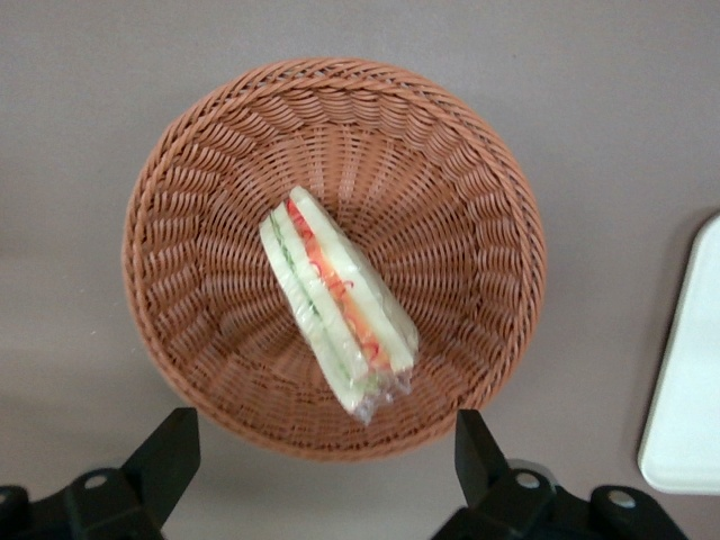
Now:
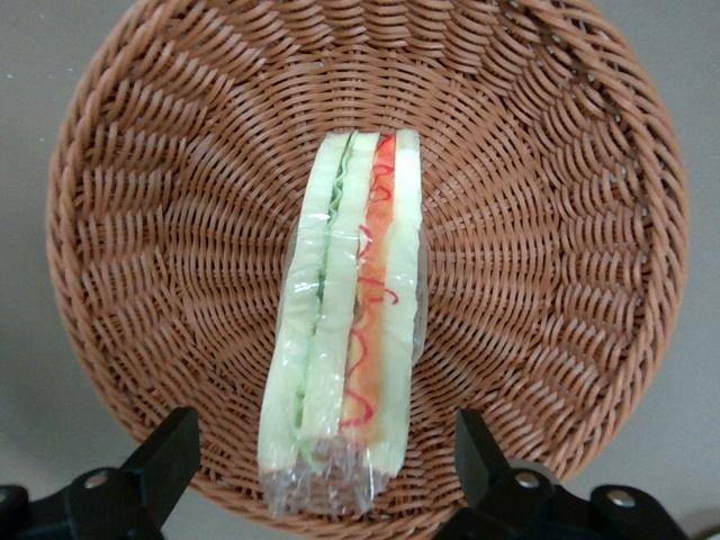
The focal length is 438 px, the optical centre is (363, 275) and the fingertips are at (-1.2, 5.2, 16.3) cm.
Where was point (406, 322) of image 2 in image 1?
[364, 291]
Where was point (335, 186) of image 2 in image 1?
[283, 251]
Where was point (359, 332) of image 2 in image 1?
[346, 314]
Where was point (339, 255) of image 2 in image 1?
[310, 285]
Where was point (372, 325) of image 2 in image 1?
[350, 306]
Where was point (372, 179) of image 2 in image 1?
[298, 230]
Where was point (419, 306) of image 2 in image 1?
[365, 278]
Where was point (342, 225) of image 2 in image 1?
[301, 269]
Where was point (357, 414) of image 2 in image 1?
[372, 353]
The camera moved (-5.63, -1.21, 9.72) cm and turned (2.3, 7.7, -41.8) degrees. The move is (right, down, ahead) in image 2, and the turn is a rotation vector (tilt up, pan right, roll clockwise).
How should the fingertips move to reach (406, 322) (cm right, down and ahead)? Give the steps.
Match in image 1: (364, 291)
Lens distortion: small
With the camera's turn undone = (364, 291) rotated by (-2.3, -7.7, 41.8) degrees = (293, 283)
Disparity in x = 293 - 406 = -113 px
Pixels from centre = 293 - 363 = -70 px
Depth = (focal length * move right - pixels from centre * move ahead) / disparity = (438 * (-5.63) - (-70) * 9.72) / (-113) = (-2465.94 - (-680.4)) / (-113) = -1785.54 / (-113) = 15.8 cm
Right of the camera = (x - centre x) * depth / focal length = (406 - 363) * 15.8 / 438 = 1.6 cm
Down from the camera = (y - centre y) * depth / focal length = (322 - 275) * 15.8 / 438 = 1.7 cm
From the fingertips = (right, down, depth) - fingertips = (1.6, 1.7, 15.8) - (-1.2, 5.2, 16.3) = (2.8, -3.5, -0.5) cm
Between the fingers? no
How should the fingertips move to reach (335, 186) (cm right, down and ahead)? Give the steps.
Match in image 1: (283, 251)
Lens distortion: small
With the camera's turn undone = (283, 251) rotated by (-2.3, -7.7, 41.8) degrees = (258, 197)
Disparity in x = 258 - 335 = -77 px
Pixels from centre = 258 - 363 = -105 px
Depth = (focal length * move right - pixels from centre * move ahead) / disparity = (438 * (-5.63) - (-105) * 9.72) / (-77) = (-2465.94 - (-1020.6)) / (-77) = -1445.34 / (-77) = 18.8 cm
Right of the camera = (x - centre x) * depth / focal length = (335 - 363) * 18.8 / 438 = -1.2 cm
Down from the camera = (y - centre y) * depth / focal length = (186 - 275) * 18.8 / 438 = -3.8 cm
From the fingertips = (right, down, depth) - fingertips = (-1.2, -3.8, 18.8) - (-1.2, 5.2, 16.3) = (0.0, -9.0, 2.5) cm
Between the fingers? no
